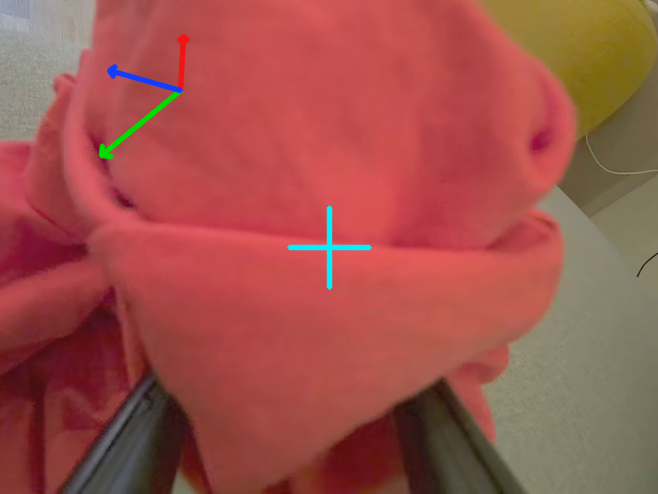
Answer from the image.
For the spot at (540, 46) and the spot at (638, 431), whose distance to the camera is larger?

spot at (540, 46)

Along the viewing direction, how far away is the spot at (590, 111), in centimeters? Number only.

79.2

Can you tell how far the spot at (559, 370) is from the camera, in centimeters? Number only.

29.2

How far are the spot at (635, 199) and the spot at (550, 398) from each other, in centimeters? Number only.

113.3

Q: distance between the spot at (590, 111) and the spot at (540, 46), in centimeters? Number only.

18.3

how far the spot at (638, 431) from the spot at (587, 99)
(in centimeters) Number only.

71.4

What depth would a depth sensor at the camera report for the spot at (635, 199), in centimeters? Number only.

108.4

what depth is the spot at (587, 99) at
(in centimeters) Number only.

76.7

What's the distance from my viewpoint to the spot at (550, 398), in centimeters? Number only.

26.3

